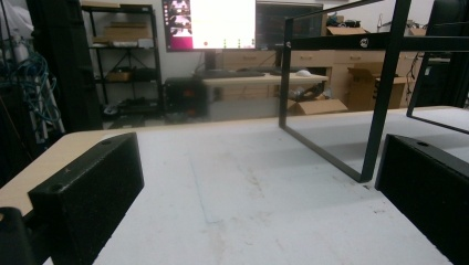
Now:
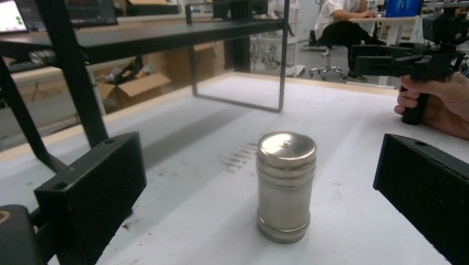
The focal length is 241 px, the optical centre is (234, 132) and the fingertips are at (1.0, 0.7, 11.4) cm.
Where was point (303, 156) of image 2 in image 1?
out of view
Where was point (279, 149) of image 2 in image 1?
out of view
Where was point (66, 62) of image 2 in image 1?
[392, 45]
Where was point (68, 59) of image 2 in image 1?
[393, 43]
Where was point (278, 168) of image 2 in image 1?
out of view
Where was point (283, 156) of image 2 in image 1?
out of view
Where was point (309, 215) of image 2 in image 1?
out of view
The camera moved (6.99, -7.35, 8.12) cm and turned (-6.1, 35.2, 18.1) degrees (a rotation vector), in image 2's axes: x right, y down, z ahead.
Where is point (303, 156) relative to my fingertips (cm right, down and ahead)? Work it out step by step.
In image 1: out of view, so can't triangulate
Estimated depth ~ 15.3 cm
Right of the camera = (x - centre x) * depth / focal length = (303 - 234) * 15.3 / 241 = 4.4 cm
Down from the camera = (y - centre y) * depth / focal length = (156 - 132) * 15.3 / 241 = 1.5 cm
From the fingertips = (right, down, depth) - fingertips = (4.4, 1.5, 15.3) - (1.0, 0.7, 11.4) = (3.4, 0.8, 3.9) cm
Between the fingers? no
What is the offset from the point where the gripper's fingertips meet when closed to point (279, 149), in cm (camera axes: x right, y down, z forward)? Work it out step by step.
In image 1: out of view, so can't triangulate
Estimated depth ~ 16.1 cm
Right of the camera = (x - centre x) * depth / focal length = (279 - 234) * 16.1 / 241 = 3.0 cm
Down from the camera = (y - centre y) * depth / focal length = (149 - 132) * 16.1 / 241 = 1.1 cm
From the fingertips = (right, down, depth) - fingertips = (3.0, 1.1, 16.1) - (1.0, 0.7, 11.4) = (2.0, 0.4, 4.7) cm
Between the fingers? no
